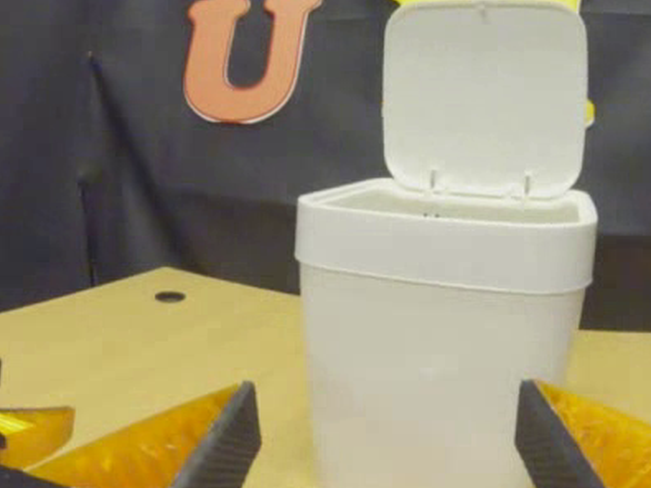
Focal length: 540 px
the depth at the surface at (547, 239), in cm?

I'd say 26.8 centimeters.

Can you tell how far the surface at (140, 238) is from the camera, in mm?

Estimated at 1144 millimeters.

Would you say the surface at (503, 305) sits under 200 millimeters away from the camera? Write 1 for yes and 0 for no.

0

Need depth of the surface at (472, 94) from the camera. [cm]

Around 44.6 centimeters.

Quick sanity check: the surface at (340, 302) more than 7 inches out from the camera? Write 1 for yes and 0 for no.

1

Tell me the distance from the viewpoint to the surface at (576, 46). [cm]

The depth is 38.7 centimeters.

